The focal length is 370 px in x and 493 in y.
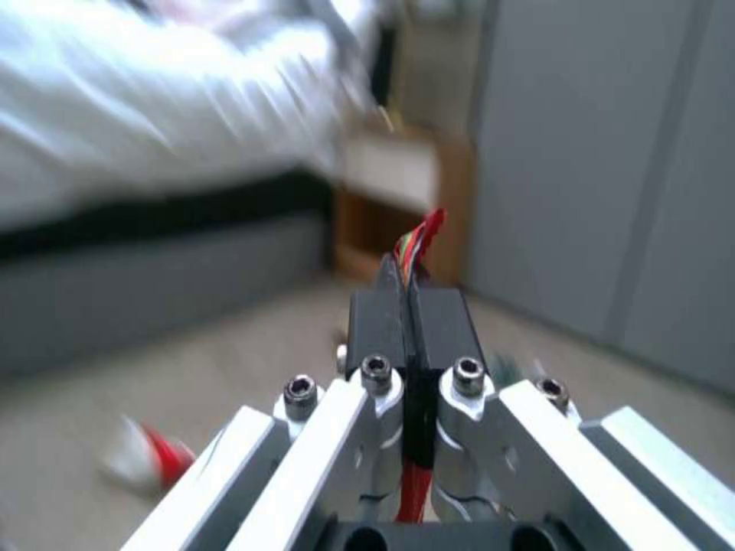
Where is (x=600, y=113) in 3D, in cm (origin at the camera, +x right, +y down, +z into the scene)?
(73.6, -37.8, 115.3)

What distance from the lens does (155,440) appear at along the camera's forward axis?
569mm

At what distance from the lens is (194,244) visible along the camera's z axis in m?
0.909

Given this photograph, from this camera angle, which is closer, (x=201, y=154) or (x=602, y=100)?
(x=201, y=154)

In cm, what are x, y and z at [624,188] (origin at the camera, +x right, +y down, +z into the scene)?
(81.1, -20.1, 115.2)

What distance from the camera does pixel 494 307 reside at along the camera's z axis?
147.2cm

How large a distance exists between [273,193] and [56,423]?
0.654m

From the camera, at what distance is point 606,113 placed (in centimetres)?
114.4

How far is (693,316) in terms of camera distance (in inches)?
43.68

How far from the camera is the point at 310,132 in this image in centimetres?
106.6

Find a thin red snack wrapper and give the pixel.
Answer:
(419, 237)

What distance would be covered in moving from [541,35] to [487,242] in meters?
0.557

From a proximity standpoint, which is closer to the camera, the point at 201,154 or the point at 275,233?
the point at 201,154

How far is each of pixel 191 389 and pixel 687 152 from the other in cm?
139.3

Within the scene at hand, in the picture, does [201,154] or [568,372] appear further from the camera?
[568,372]

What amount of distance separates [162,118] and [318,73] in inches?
17.29

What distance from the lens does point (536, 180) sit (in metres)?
1.297

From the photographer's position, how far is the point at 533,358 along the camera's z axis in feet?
3.786
